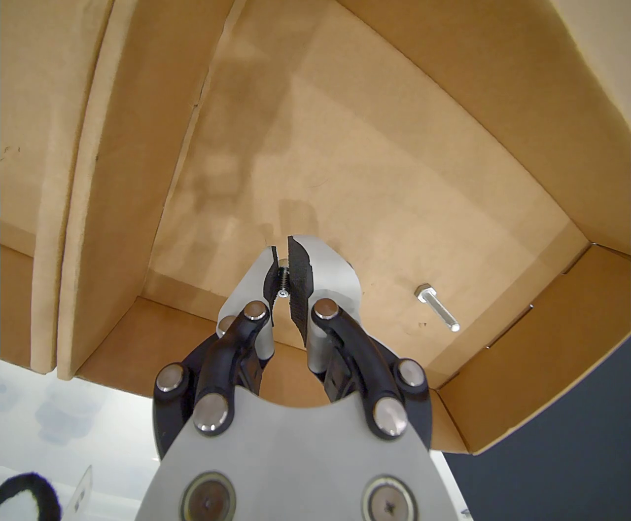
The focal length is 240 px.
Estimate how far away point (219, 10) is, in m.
0.091
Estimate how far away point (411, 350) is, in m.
0.215
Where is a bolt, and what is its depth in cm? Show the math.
Location: (426, 293)
Edges: (418, 286), (459, 327)
Size in the image = √((459 - 418)² + (327 - 286)²) = 58 px
True size ≈ 4.0 cm
Distance = focal length × true size / size in the image = 240 × 4.0 / 58 = 16.6 cm
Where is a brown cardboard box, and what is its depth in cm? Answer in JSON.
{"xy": [452, 145], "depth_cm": 13.6}
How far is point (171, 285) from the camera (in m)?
0.162
